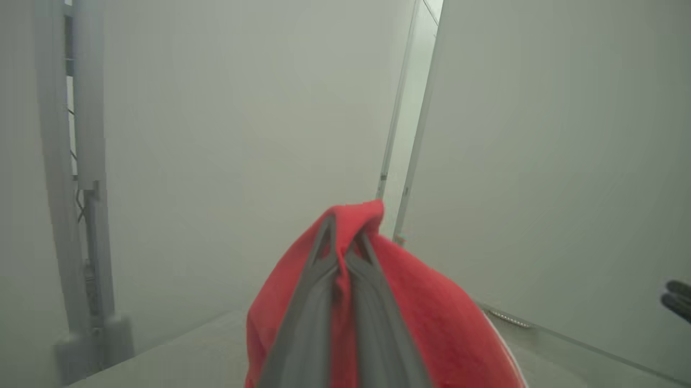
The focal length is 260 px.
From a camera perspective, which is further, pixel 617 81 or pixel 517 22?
pixel 517 22

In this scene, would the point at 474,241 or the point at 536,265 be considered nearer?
the point at 536,265

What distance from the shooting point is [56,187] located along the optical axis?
0.332 m

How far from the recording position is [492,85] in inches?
27.04

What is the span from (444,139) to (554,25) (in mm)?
357

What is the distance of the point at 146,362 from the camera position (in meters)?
0.297

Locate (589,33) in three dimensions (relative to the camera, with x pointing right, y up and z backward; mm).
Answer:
(547, 386, -567)

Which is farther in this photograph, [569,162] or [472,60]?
[472,60]

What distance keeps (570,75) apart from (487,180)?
0.296 meters

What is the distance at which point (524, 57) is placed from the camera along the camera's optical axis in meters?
0.641

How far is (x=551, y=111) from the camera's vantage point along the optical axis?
61.5 centimetres

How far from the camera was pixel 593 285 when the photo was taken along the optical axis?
0.582 metres

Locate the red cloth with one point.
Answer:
(432,318)

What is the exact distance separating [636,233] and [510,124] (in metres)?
0.359

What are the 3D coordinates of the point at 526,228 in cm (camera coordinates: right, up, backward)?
(44.9, -6.0, -65.6)

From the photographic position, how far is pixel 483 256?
0.733m

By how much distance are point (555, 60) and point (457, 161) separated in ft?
1.045

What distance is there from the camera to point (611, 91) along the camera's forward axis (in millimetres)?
555
